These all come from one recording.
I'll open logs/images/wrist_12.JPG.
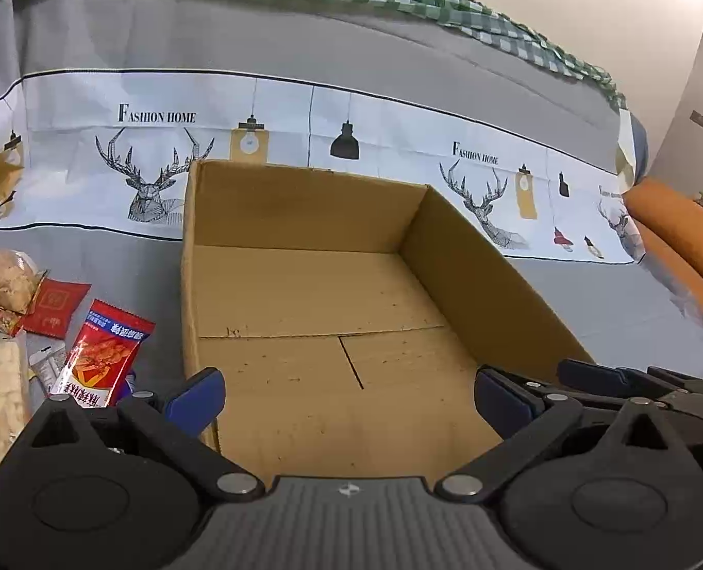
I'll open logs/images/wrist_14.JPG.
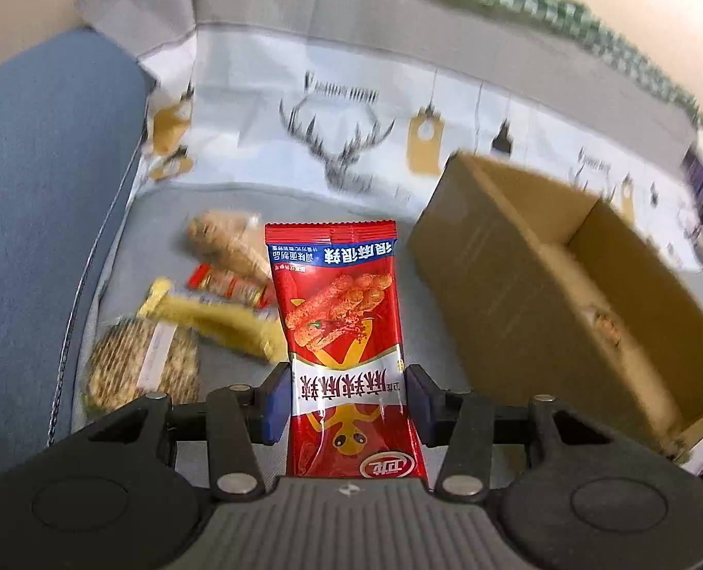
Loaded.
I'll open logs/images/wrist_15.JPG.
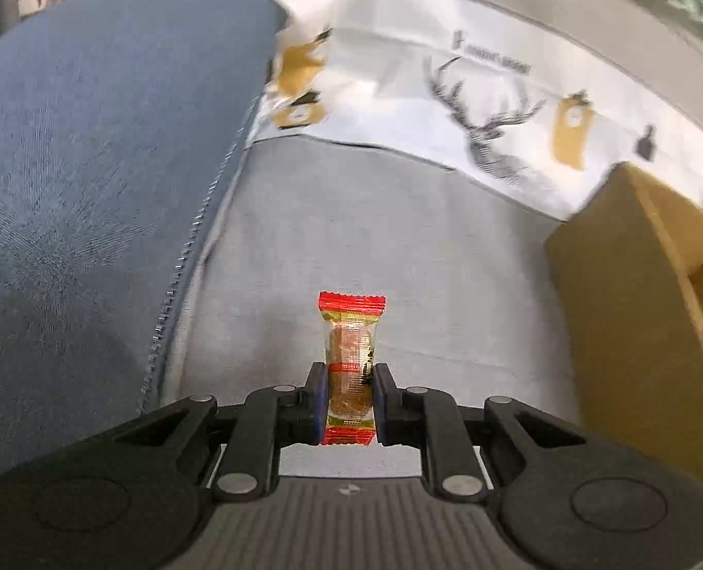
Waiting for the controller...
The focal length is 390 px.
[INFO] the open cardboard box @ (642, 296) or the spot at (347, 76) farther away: spot at (347, 76)
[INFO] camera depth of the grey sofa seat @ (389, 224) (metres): 0.33
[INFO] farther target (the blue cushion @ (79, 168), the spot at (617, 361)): spot at (617, 361)
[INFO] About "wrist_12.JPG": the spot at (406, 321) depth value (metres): 0.41
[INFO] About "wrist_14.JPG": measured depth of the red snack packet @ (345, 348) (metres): 0.15
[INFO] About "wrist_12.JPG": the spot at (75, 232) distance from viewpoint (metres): 0.37
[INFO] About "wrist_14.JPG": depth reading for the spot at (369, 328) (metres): 0.16
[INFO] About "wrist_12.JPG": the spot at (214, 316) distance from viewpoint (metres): 0.33
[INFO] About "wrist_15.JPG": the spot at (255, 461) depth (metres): 0.07
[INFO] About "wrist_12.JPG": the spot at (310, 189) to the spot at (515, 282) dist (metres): 0.23
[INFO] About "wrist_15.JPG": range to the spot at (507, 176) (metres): 0.42
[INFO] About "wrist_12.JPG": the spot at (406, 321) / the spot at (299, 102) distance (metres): 0.41
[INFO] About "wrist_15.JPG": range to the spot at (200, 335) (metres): 0.24
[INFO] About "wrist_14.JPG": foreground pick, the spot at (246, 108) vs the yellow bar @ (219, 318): yellow bar @ (219, 318)
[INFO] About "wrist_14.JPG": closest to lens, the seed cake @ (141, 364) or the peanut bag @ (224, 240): seed cake
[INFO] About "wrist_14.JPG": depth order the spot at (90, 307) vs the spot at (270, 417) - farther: spot at (90, 307)
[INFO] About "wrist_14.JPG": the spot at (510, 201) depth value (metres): 0.44
